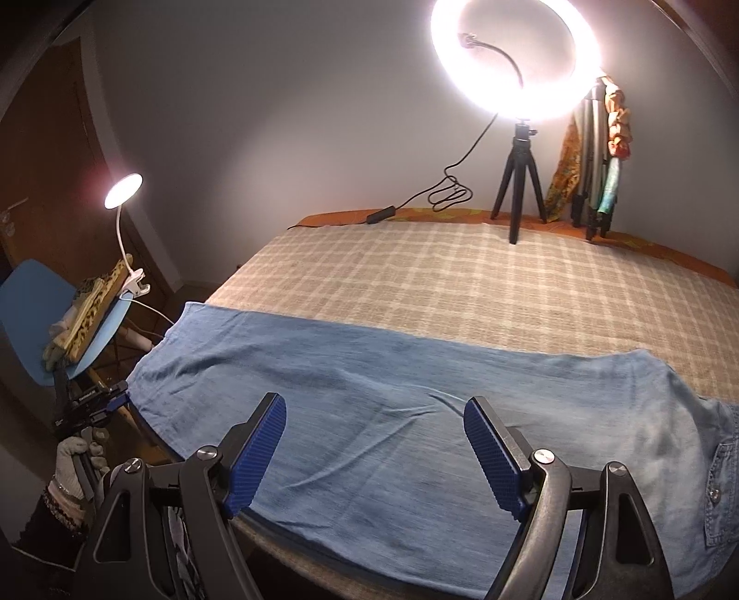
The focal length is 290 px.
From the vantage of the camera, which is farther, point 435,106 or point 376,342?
point 435,106

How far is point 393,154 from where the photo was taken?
19.32 inches

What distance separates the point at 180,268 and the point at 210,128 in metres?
1.001

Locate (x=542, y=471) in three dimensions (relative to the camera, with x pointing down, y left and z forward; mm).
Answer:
(43, -49, 62)

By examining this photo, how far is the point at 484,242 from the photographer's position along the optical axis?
0.427 m

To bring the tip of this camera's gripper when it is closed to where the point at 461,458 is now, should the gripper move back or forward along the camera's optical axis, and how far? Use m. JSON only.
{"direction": "forward", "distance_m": 0.069}

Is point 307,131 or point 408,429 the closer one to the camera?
point 408,429

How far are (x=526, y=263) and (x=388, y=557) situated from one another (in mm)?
398

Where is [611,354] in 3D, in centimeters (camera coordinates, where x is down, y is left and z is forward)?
(3.8, -26.5, 22.9)

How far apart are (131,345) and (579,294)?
1101 mm

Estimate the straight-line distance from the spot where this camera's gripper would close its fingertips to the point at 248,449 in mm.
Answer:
67

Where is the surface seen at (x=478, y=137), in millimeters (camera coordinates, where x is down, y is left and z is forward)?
(-316, -186, 392)

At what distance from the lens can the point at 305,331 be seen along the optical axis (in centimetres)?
35.2

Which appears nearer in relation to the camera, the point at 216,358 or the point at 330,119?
the point at 216,358

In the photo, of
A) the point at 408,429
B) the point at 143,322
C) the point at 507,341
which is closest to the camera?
the point at 408,429

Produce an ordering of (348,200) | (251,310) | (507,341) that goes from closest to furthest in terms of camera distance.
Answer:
(507,341) < (251,310) < (348,200)

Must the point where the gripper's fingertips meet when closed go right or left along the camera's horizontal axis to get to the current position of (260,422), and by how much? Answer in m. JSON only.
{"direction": "left", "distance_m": 0.039}

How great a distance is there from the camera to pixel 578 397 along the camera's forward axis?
205 mm

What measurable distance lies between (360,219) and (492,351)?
1.437ft

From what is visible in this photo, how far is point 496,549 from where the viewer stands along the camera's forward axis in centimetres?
13.7

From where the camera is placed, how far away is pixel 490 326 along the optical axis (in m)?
0.300

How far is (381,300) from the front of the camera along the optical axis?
37.2 centimetres

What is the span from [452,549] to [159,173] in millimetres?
1413

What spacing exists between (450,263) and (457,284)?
5.2 cm

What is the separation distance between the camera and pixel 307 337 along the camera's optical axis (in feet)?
1.120

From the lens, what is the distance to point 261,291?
47.0 centimetres

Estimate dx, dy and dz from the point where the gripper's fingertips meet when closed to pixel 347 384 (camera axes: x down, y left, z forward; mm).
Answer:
(27, 25, 146)
